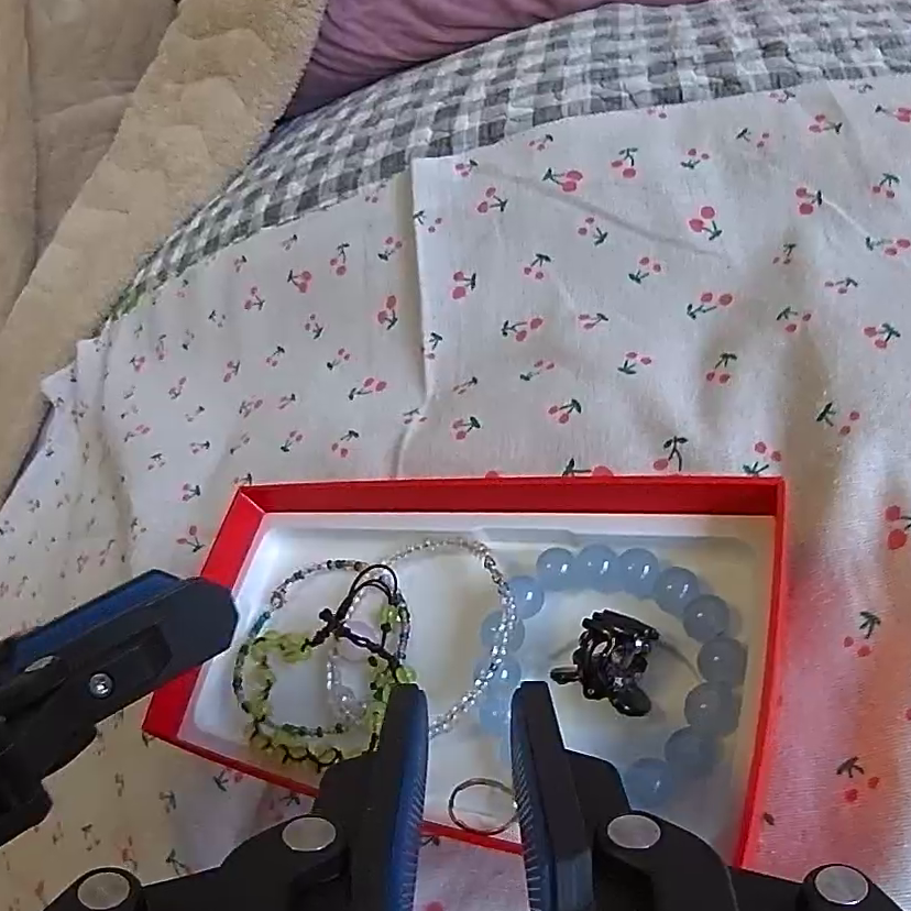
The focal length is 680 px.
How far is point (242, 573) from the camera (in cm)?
22.4
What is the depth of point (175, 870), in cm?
21.7
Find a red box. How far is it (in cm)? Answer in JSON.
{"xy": [562, 498], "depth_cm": 17.6}
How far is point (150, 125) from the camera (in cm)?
49.0
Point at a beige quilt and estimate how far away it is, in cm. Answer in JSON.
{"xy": [97, 67], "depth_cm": 56.8}
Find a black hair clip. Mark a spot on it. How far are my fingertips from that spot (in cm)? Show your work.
Where the fingertips would meet: at (476, 717), depth ≈ 12.9 cm
Black hair clip: at (611, 658), depth ≈ 15.2 cm
Forward = object depth - fingertip depth = 15.2 - 12.9 = 2.3 cm
Right of the fingertips ≈ 3.1 cm
Down from the fingertips ≈ -0.7 cm
Total distance = √(forward² + right² + down²) = √(2.3² + 3.1² + (-0.7)²) = 3.9 cm
